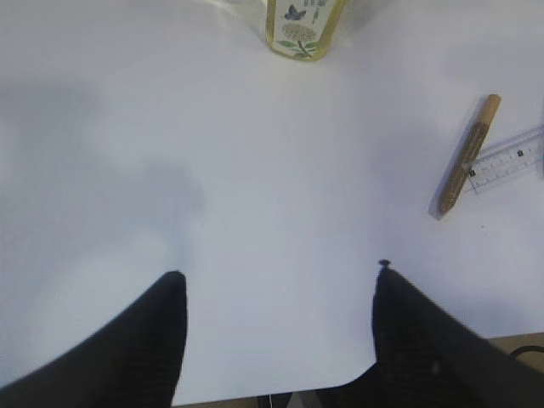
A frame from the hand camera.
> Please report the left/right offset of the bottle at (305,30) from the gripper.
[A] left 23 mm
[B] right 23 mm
[B] right 23 mm
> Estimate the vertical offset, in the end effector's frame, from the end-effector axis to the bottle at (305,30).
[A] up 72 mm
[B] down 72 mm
[A] up 72 mm
